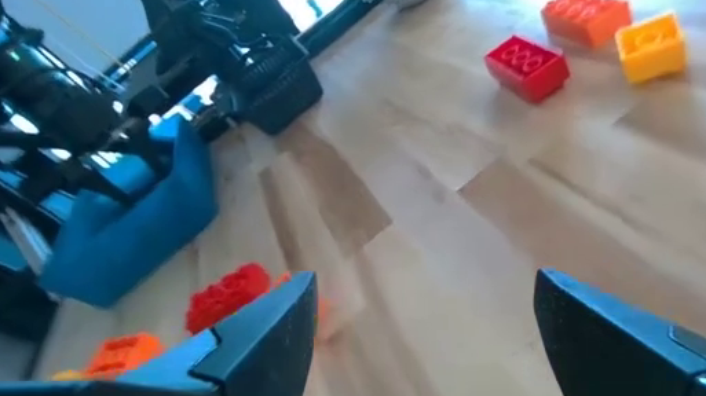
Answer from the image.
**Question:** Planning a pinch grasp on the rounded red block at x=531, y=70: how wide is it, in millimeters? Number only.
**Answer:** 39

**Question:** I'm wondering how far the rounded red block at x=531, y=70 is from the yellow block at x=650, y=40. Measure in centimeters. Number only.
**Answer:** 7.2

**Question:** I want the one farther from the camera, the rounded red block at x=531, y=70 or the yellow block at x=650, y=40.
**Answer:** rounded red block

